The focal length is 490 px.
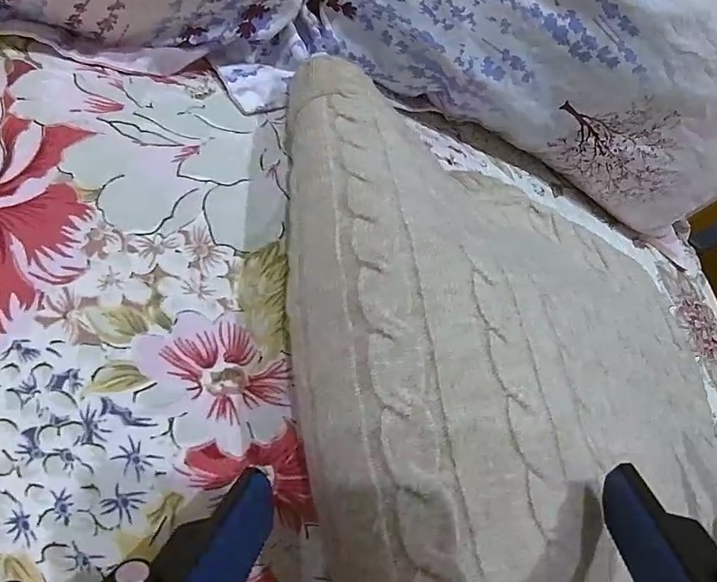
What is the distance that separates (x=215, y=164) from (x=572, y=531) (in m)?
0.17

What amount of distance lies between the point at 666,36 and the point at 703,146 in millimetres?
118

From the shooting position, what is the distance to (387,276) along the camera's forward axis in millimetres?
134

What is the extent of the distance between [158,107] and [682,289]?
0.52m

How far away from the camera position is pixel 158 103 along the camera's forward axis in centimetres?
17.3

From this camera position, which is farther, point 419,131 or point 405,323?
point 419,131

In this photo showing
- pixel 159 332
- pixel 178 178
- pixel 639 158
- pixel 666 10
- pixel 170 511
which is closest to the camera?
pixel 170 511

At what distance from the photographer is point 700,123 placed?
0.28m

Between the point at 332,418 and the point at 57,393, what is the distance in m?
0.07

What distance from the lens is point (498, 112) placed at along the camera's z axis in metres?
0.27

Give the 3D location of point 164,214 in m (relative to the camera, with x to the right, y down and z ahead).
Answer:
(-0.065, -0.026, 0.152)

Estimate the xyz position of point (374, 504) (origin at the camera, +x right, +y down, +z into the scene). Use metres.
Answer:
(0.003, 0.048, 0.103)

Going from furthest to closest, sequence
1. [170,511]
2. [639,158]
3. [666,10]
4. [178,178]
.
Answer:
[639,158], [666,10], [178,178], [170,511]

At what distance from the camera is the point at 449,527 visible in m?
0.10

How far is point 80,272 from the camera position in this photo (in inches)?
5.07

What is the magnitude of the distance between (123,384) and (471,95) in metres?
0.23

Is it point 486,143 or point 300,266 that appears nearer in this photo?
point 300,266

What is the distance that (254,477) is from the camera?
0.10 meters

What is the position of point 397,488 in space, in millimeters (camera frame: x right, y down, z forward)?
(8, 44, 103)

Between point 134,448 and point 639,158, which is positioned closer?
point 134,448

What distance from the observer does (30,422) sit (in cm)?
10.2

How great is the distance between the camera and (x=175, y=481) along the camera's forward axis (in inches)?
4.63
